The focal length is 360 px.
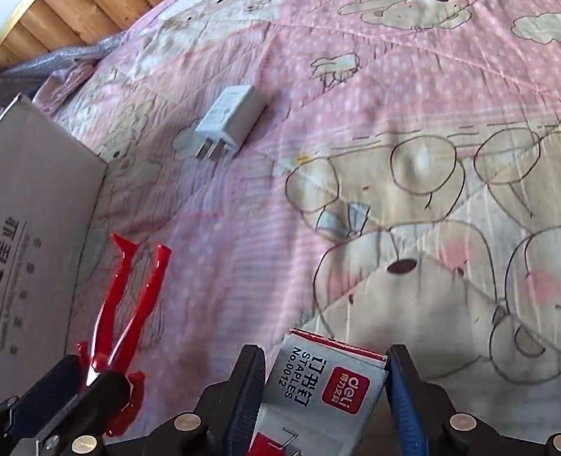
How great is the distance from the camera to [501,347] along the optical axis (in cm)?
10.5

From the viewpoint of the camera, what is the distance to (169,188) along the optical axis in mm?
242

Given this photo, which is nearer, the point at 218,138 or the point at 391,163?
the point at 391,163

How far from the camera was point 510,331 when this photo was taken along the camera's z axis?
0.349 ft

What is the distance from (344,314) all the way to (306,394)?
44 millimetres

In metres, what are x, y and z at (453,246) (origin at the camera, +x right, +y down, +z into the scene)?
(0.070, 0.007, 0.133)

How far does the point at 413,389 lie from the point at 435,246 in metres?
0.070

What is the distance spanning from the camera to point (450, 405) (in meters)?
0.077

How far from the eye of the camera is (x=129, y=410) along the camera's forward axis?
137 mm

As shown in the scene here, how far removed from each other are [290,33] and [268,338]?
0.826 ft

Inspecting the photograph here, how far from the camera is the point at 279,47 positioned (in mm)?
271

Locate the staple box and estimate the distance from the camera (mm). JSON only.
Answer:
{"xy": [320, 422], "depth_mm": 101}

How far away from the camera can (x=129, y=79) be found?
0.415m

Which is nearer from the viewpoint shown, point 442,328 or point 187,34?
point 442,328

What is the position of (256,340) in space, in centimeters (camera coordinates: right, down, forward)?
(-1.2, 5.1, 15.5)

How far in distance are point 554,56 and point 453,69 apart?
7.0cm

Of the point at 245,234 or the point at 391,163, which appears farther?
the point at 245,234

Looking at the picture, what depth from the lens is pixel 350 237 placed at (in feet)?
0.517
